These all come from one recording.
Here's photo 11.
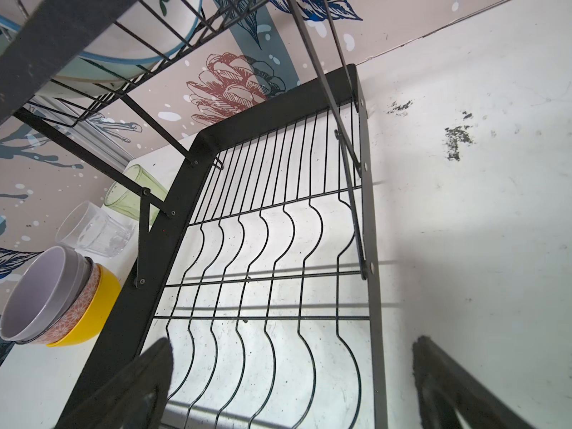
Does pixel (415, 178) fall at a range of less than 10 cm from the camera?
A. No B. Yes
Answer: A
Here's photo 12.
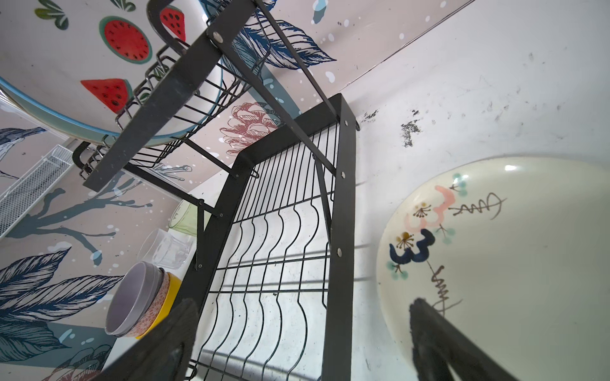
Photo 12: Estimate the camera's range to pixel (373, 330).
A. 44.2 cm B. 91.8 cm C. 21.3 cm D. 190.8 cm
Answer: C
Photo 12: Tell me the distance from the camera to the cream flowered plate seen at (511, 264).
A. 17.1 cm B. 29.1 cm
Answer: A
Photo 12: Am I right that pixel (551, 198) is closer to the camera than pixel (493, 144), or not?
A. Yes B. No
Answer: A
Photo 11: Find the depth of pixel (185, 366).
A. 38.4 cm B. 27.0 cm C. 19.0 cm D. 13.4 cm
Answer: B
